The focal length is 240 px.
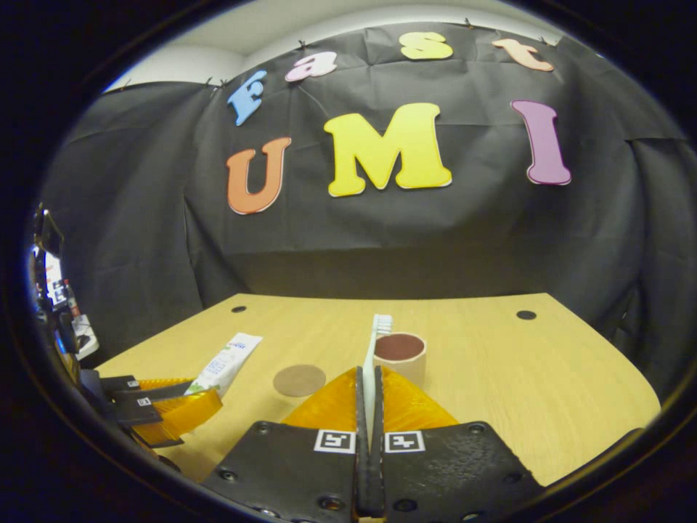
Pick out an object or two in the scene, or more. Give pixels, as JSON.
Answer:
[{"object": "toothbrush", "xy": [369, 366]}]

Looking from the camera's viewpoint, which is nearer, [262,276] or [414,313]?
[414,313]

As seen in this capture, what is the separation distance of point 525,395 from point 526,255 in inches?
18.40

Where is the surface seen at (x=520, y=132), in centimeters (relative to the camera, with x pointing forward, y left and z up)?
(40.3, -44.8, 41.0)

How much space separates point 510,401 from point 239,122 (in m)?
1.272

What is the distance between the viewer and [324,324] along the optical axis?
555 mm

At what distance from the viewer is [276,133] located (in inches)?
28.25

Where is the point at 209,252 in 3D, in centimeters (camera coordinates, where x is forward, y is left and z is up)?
(85.8, 59.3, 4.7)

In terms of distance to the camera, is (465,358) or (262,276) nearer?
(465,358)

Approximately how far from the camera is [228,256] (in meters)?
0.831

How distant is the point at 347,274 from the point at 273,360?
1.247 feet

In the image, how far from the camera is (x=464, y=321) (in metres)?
0.470

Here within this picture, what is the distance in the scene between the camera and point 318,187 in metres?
0.692

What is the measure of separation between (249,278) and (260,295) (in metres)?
0.083

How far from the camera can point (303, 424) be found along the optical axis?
7.4 centimetres

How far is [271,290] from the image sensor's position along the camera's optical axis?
0.811 m

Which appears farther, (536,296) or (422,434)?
(536,296)

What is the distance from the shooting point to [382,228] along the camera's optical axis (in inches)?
24.97
